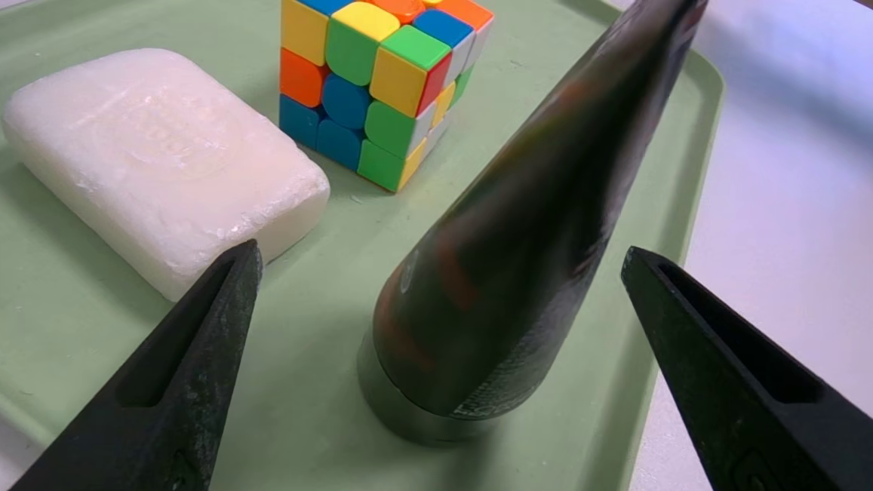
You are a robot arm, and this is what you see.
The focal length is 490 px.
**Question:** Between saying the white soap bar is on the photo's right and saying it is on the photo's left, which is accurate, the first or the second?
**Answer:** The second

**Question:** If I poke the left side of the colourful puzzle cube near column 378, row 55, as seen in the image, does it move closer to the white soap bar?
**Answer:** No

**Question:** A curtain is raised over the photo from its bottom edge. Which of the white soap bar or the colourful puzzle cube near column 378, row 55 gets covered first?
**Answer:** The white soap bar

